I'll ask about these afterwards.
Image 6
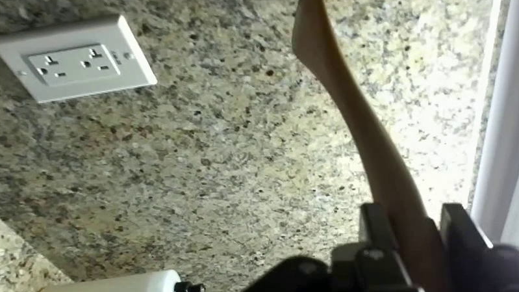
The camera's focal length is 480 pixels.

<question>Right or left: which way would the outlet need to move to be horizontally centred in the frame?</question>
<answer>Right</answer>
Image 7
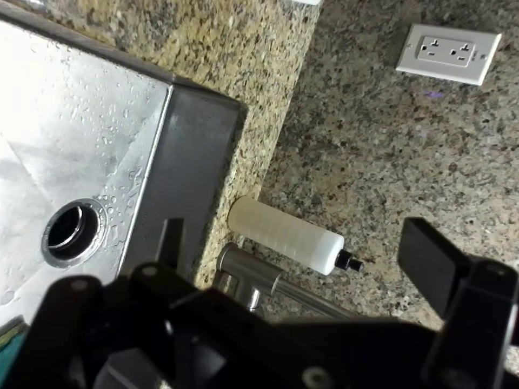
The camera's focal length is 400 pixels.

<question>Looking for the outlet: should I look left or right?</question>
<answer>Right</answer>
